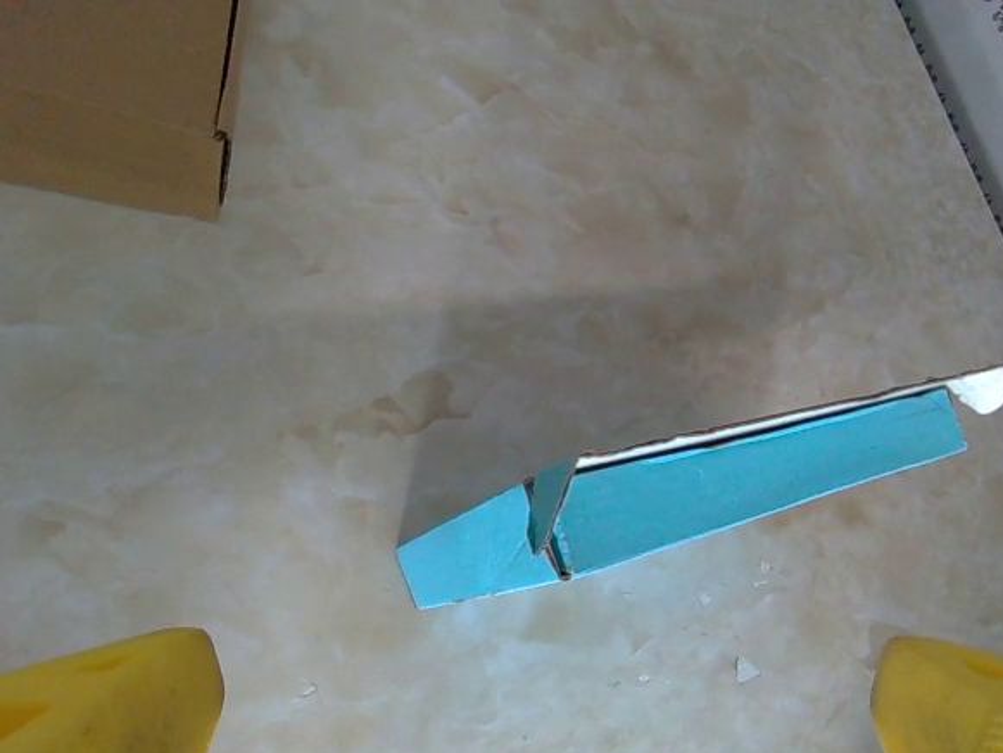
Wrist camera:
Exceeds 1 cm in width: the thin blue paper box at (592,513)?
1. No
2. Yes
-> 2
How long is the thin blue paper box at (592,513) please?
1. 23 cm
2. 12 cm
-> 1
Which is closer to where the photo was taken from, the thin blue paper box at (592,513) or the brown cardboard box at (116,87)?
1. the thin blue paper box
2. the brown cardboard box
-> 1
